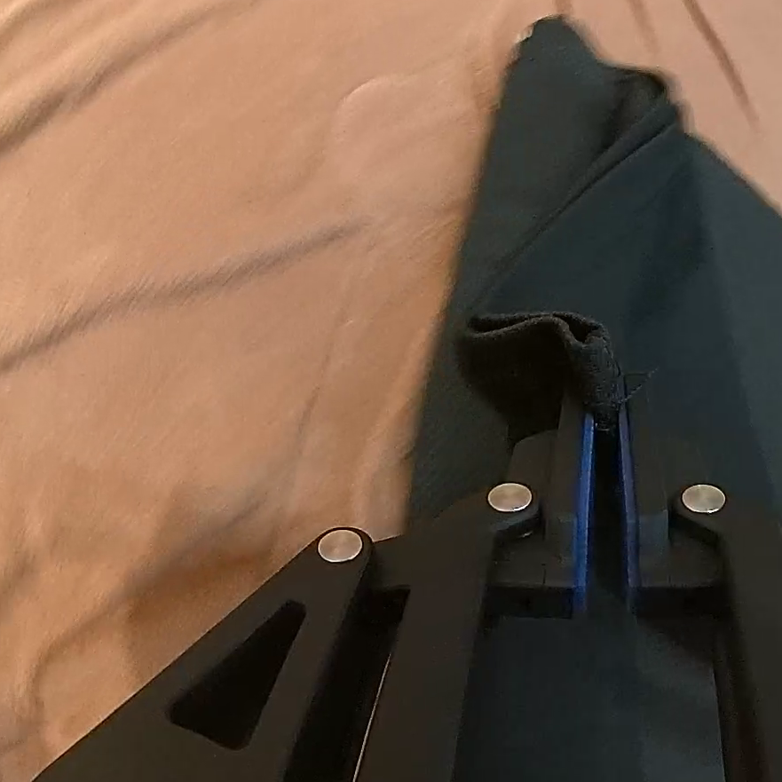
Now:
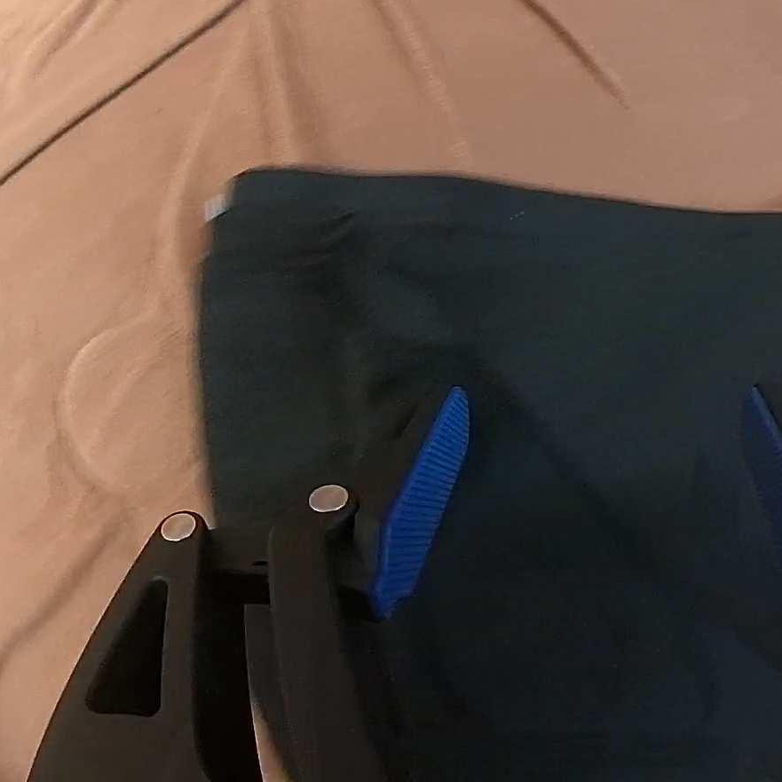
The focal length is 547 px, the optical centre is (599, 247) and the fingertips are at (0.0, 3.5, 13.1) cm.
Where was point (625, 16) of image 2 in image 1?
[761, 77]
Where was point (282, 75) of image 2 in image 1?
out of view
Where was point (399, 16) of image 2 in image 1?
[636, 1]
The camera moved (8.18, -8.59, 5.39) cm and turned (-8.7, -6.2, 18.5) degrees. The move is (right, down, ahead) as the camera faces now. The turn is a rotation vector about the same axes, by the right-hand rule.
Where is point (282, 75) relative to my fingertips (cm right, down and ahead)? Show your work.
In image 1: out of view, so can't triangulate
Estimated depth ≈ 17.0 cm
Right of the camera ≈ -11.7 cm
Down from the camera ≈ -6.4 cm
Offset = (right, down, depth) - fingertips = (-11.7, -6.4, 17.0) - (0.0, 3.5, 13.1) = (-11.7, -9.9, 3.9) cm
Between the fingers? no
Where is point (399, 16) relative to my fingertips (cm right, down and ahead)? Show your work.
In image 1: (636, 1)
Lens distortion: too large to triangulate
Estimated depth ≈ 20.3 cm
Right of the camera ≈ -8.4 cm
Down from the camera ≈ -9.7 cm
Offset = (right, down, depth) - fingertips = (-8.4, -9.7, 20.3) - (0.0, 3.5, 13.1) = (-8.4, -13.2, 7.2) cm
Between the fingers? no
